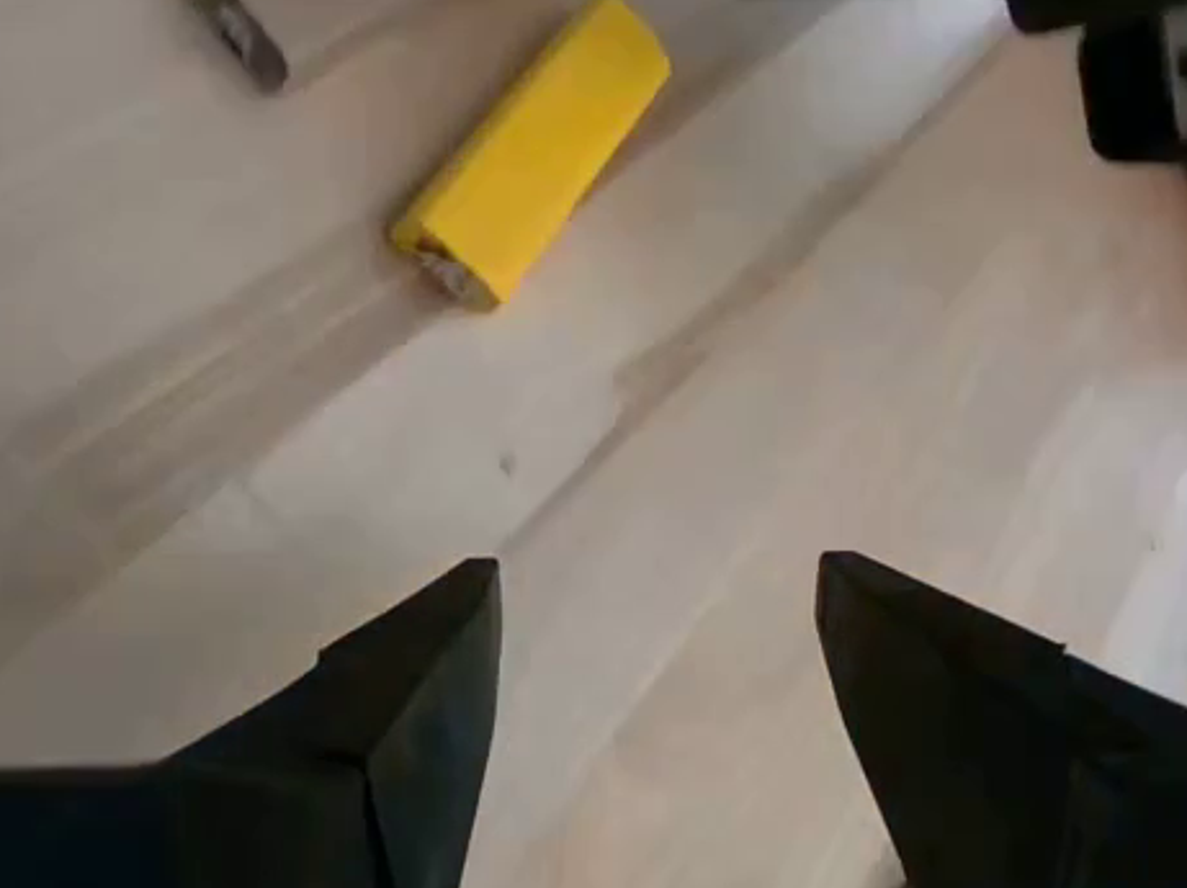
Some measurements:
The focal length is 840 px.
Could you estimate how far the yellow block @ column 487, row 214 is from the camera? Write numbers in words. sixteen centimetres
I'm curious how wide the yellow block @ column 487, row 214 is. Write numbers in words. two centimetres
